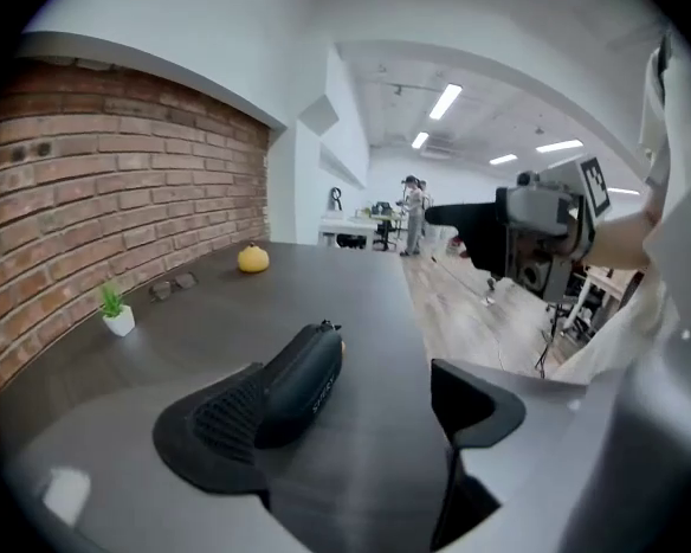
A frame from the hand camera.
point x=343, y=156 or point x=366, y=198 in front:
point x=343, y=156
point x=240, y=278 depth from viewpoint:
0.48 meters
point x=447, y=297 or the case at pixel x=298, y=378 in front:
the case at pixel x=298, y=378
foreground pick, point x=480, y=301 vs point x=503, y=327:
point x=503, y=327
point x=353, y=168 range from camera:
2.91 meters
